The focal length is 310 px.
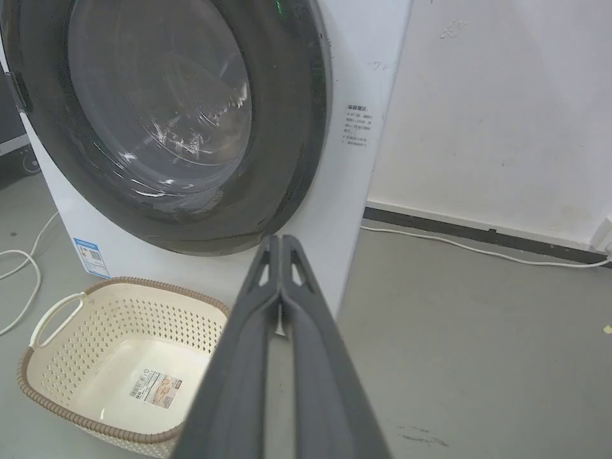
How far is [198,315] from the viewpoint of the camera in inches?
22.55

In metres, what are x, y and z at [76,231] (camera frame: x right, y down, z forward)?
(-0.506, 0.005, 0.633)

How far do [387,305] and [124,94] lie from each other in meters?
0.704

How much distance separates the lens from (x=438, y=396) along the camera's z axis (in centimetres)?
61.4

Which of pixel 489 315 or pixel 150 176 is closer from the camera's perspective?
pixel 150 176

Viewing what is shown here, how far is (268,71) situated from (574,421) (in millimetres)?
794

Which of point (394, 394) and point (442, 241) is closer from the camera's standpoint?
point (394, 394)

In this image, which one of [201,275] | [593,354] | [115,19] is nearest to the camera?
[115,19]

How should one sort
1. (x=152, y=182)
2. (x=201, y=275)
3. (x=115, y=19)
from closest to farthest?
(x=115, y=19) → (x=152, y=182) → (x=201, y=275)

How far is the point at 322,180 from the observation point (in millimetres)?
421

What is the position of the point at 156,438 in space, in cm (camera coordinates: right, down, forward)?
(-18.5, 26.1, 36.5)

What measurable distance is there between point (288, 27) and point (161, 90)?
259 mm

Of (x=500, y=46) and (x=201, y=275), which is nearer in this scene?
(x=201, y=275)

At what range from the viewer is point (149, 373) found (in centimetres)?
56.9

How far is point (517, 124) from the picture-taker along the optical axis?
2.692ft

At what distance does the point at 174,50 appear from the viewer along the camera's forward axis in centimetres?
40.9

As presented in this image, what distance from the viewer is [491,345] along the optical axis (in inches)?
28.21

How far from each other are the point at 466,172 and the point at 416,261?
28.3 cm

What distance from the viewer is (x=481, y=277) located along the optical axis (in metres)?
0.891

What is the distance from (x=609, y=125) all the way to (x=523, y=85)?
0.754ft

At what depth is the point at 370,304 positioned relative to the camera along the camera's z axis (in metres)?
0.779

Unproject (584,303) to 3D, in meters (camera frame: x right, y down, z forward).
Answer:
(0.710, 0.190, 0.842)

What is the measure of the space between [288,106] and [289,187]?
91 millimetres
